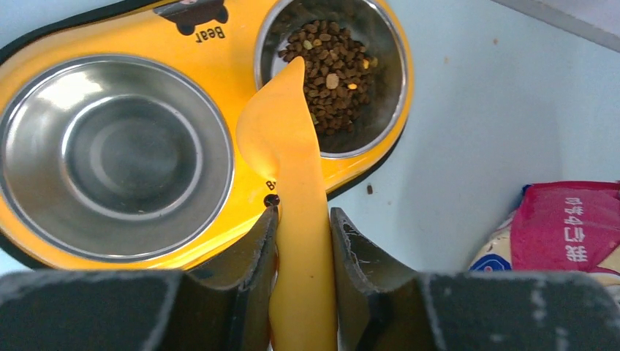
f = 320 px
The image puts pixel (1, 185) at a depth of 7.2 inches.
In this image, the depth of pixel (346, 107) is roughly 11.4 inches.
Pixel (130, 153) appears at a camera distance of 9.6 inches.
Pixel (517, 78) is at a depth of 15.7 inches.
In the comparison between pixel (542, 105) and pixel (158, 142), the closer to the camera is pixel (158, 142).
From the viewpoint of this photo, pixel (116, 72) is 8.0 inches away.
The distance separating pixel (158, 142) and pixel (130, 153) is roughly 0.9 inches.
